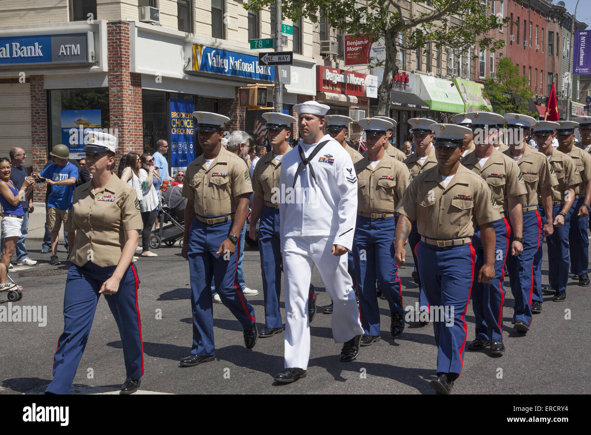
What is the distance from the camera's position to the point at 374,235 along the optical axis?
6.88 meters

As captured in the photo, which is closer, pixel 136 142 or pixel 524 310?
pixel 524 310

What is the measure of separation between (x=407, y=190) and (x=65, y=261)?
26.2 feet

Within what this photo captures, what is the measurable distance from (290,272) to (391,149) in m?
3.86

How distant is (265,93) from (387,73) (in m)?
5.68

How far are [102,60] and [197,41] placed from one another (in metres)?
3.55

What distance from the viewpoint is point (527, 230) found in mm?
7527

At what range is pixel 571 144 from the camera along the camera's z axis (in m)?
9.43

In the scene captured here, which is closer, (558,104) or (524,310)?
(524,310)

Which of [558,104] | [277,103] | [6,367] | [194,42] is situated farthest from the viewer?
[558,104]

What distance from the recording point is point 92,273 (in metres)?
5.04

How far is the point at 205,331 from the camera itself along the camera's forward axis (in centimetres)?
604

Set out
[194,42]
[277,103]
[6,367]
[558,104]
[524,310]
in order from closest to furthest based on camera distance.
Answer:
[6,367], [524,310], [277,103], [194,42], [558,104]

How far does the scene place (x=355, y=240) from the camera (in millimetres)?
6957

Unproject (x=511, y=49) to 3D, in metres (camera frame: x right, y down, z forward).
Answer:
(16.70, -12.98, 52.62)

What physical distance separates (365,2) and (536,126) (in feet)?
78.8

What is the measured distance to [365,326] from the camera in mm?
6789

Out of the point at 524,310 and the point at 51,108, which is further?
the point at 51,108

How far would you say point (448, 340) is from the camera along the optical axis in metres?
5.26

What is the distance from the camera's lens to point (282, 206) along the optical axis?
5.82 metres

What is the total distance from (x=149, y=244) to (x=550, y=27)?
59055 millimetres

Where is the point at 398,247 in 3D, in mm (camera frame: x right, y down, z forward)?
(842, 248, 5598)

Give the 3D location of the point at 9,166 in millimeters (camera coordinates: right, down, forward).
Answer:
(-4050, -724, 9641)
